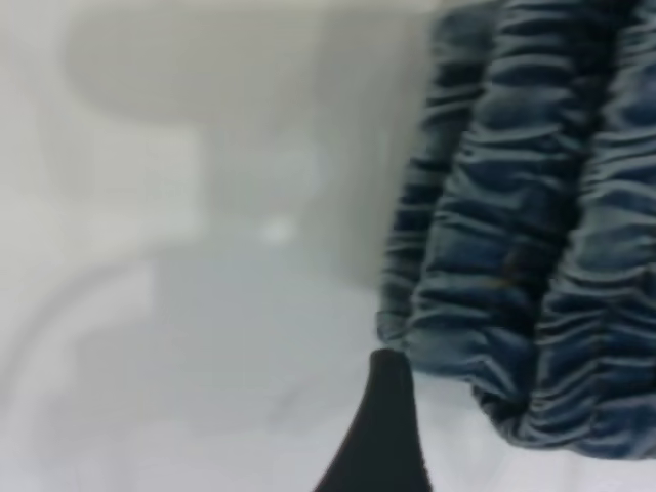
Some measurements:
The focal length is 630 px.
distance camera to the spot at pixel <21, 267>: 24.3 cm.
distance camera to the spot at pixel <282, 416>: 26.3 cm.
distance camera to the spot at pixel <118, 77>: 24.5 cm.
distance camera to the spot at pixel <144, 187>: 24.8 cm.
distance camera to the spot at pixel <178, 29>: 24.8 cm.
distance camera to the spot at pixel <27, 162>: 24.1 cm.
